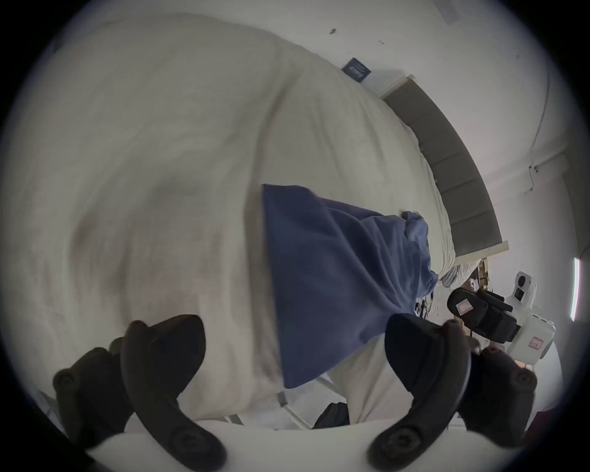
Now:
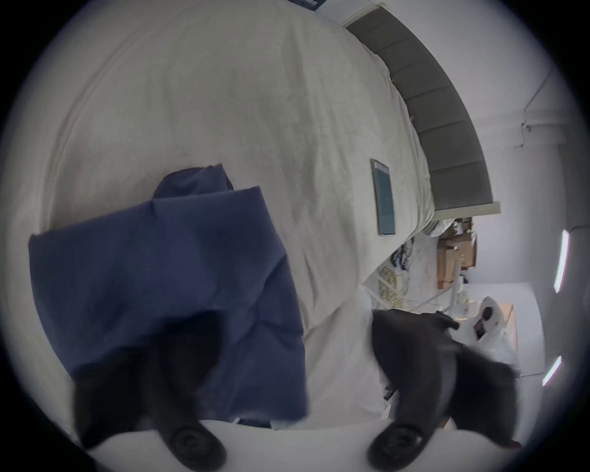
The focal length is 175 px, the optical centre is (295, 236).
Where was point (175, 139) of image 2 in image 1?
[343, 174]
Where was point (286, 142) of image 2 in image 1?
[382, 193]
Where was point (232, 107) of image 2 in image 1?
[360, 166]
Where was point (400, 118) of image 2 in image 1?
[428, 182]
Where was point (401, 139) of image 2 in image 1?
[429, 199]
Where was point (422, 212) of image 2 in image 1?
[446, 258]
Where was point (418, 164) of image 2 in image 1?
[441, 218]
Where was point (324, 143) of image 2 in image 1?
[395, 198]
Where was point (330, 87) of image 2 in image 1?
[391, 160]
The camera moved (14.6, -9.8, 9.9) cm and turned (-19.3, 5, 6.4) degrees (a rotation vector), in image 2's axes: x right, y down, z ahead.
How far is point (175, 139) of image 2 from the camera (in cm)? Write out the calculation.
In image 1: (343, 174)
Lens distortion: too large to triangulate
Estimated depth: about 11.7 cm
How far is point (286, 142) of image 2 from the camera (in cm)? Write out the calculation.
In image 1: (382, 193)
Lens distortion: too large to triangulate
Estimated depth: about 19.0 cm
